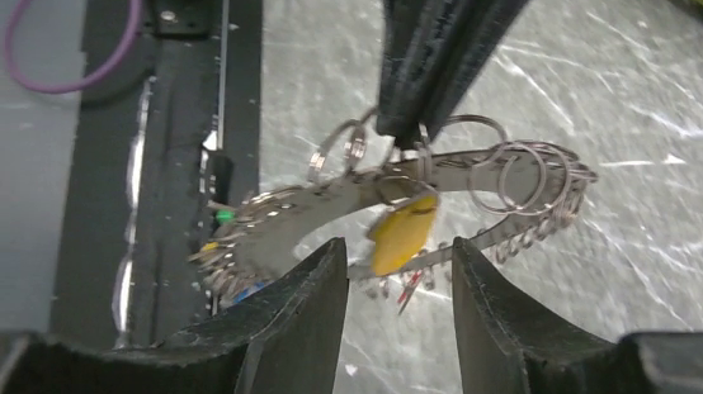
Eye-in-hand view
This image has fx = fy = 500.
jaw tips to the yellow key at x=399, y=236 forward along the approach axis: 0.011 metres
